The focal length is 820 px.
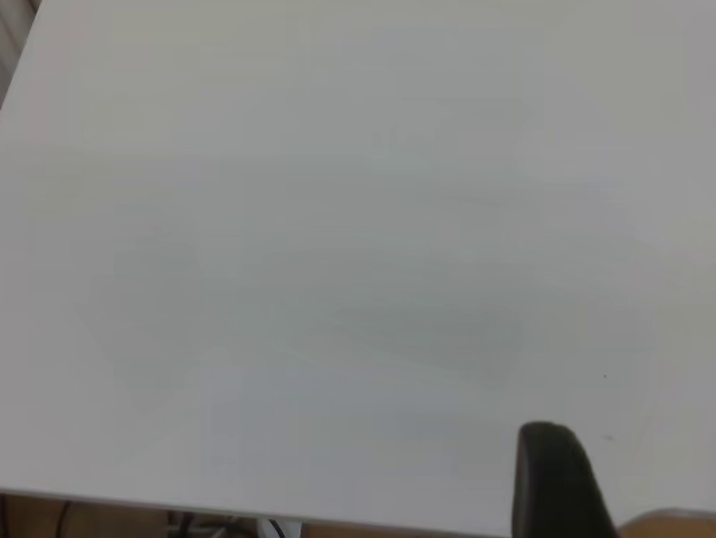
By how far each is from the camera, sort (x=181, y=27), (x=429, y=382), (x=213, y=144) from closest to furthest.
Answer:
(x=429, y=382), (x=213, y=144), (x=181, y=27)

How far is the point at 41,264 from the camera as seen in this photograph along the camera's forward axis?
541mm

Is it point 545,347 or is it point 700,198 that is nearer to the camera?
point 545,347

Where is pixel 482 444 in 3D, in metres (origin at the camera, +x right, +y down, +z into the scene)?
(0.072, 0.102, 0.473)

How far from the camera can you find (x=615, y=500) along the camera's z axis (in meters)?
0.456

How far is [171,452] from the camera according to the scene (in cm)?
48.1

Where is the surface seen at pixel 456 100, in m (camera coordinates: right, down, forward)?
(0.069, -0.119, 0.583)

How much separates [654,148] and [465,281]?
16.3cm

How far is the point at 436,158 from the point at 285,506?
0.250 meters

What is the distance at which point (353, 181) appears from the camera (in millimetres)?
558

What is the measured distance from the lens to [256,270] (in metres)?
0.531

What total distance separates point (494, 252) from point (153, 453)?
242 millimetres

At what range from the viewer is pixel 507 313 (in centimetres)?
50.9

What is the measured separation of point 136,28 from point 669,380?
44.7cm

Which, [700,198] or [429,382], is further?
[700,198]

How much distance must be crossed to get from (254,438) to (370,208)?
0.169 meters

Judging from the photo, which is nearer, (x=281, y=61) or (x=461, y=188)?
(x=461, y=188)

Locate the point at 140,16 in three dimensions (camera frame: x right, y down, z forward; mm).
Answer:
(-161, -188, 630)

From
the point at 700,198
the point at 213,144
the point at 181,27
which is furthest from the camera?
the point at 181,27

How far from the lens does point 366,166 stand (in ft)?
1.845

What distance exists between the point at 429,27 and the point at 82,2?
0.261 meters

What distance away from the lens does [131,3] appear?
637mm

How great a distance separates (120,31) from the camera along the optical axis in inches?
24.61
